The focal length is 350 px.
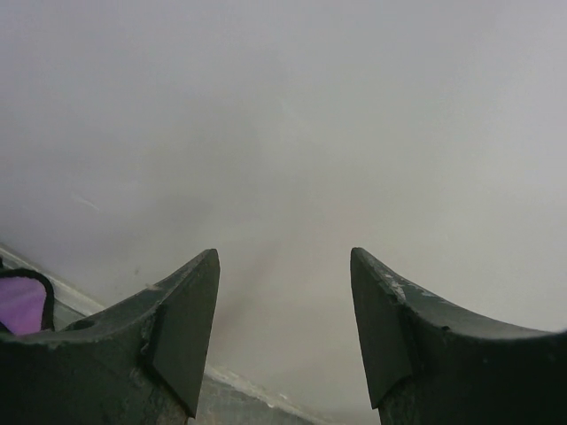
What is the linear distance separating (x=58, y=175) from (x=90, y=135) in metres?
0.052

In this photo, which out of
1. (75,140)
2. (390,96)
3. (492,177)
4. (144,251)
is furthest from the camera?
(144,251)

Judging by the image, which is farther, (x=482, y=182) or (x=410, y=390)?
(x=482, y=182)

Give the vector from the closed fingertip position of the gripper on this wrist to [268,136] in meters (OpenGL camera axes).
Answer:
(-0.010, 0.065, -0.062)

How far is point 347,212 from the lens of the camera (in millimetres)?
238

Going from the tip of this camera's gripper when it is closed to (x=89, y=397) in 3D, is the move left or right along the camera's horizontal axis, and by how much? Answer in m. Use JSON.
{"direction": "left", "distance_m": 0.030}

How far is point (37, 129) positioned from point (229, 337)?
9.89 inches

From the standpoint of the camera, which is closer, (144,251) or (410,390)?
(410,390)

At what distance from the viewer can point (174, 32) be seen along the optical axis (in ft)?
0.596

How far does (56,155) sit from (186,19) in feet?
0.466

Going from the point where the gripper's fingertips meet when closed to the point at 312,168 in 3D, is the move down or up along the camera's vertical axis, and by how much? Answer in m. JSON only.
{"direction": "up", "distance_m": 0.047}

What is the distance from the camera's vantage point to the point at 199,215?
0.257 metres

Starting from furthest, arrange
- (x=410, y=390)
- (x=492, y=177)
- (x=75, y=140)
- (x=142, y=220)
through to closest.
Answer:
(x=142, y=220) → (x=75, y=140) → (x=492, y=177) → (x=410, y=390)

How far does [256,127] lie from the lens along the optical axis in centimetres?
20.9

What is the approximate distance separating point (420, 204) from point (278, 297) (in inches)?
5.83

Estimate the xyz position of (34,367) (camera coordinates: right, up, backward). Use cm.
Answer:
(-3.3, -2.0, -4.5)

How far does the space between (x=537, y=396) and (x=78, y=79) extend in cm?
24.8

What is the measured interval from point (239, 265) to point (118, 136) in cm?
13.2

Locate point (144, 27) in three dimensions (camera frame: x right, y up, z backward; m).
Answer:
(-0.077, 0.098, -0.182)

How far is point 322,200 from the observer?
0.771ft

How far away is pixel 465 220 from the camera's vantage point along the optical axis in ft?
0.755

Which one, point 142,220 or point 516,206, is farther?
point 142,220

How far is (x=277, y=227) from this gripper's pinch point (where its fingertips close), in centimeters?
10.6

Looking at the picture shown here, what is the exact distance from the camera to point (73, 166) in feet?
0.805

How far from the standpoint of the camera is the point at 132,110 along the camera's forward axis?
0.695ft

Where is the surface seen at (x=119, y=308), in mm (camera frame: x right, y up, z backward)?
(-43, -24, -86)

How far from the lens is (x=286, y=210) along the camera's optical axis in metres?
0.244
